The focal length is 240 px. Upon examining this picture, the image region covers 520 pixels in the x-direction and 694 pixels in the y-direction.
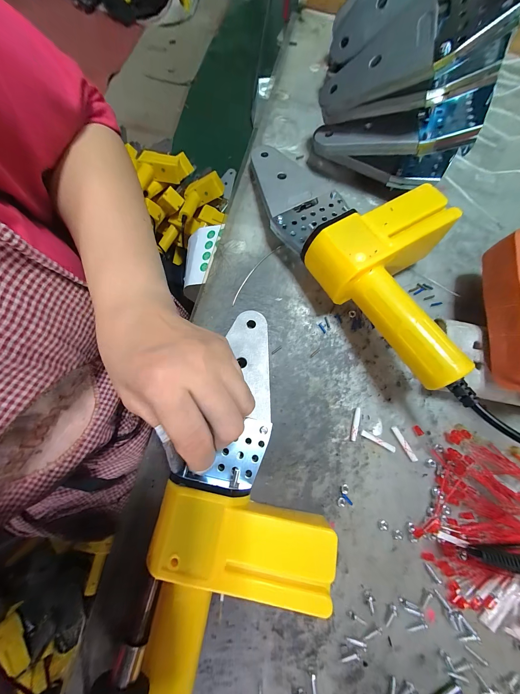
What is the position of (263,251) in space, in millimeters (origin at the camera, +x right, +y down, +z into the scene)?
(4, -96, 241)

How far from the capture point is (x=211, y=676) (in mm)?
169

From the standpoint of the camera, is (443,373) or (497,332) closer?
(443,373)

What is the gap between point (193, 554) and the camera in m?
0.139

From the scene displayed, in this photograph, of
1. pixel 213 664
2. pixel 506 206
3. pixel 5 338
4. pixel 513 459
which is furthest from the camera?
pixel 506 206

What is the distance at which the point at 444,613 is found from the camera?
18.1 centimetres

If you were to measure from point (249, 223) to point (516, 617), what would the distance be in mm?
396

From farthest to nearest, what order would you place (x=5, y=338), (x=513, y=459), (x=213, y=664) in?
1. (x=513, y=459)
2. (x=213, y=664)
3. (x=5, y=338)

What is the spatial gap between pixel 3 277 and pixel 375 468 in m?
0.293

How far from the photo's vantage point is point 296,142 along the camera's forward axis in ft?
0.886

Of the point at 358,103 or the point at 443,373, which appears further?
the point at 358,103

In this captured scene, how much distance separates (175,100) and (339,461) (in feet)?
5.986

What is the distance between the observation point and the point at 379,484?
200mm

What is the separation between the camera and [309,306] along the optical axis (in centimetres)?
23.1

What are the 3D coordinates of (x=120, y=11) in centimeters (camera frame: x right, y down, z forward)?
(-72.5, -174.9, 124.3)

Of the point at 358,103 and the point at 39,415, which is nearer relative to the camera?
the point at 39,415

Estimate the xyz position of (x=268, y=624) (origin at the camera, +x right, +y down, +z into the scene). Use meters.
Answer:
(0.007, 0.207, 0.178)

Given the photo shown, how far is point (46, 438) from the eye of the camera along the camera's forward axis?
206 mm

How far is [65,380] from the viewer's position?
0.185 metres

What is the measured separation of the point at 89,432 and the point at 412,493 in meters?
0.291

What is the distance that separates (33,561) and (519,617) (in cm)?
112.8

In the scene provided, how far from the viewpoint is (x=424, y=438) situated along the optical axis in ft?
0.684

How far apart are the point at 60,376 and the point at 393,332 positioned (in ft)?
0.818
